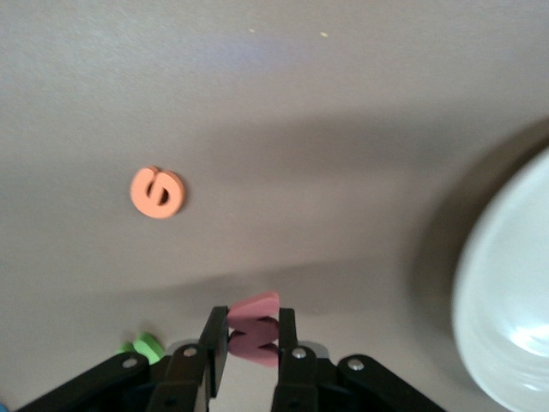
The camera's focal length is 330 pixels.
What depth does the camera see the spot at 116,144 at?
around 6.6 inches
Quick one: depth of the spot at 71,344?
around 8.2 inches
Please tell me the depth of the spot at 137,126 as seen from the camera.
around 6.5 inches
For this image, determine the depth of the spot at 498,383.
around 7.9 inches
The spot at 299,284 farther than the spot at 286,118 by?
around 1.2 inches
